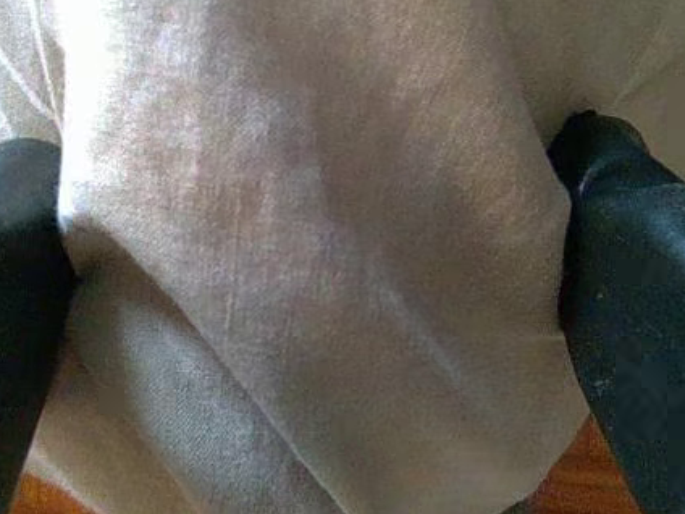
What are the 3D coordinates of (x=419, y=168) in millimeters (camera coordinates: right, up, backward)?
(8, 9, -70)

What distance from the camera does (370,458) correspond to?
8.9 cm

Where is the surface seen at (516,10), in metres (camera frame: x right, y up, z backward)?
(0.020, 0.028, -0.075)

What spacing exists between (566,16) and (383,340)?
4.5cm

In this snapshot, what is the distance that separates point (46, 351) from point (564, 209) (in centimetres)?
6.4

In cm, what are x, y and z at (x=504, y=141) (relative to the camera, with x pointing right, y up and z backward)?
(1.7, 1.2, -7.1)

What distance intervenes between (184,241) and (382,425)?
0.037m

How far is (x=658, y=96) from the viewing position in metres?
0.108

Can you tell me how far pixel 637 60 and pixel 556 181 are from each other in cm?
3.0

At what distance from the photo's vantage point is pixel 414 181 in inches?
2.77

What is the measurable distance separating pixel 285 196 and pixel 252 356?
20mm

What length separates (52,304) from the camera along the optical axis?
0.074 metres

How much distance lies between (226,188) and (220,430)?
0.116 ft

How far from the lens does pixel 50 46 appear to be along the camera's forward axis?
74 millimetres

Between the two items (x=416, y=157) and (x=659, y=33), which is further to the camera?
(x=659, y=33)

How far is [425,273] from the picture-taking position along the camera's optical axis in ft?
0.251

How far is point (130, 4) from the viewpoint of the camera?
0.194 feet

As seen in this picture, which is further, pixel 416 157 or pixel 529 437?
pixel 529 437

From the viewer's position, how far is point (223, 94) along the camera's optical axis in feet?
0.199

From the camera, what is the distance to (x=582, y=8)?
8.2cm
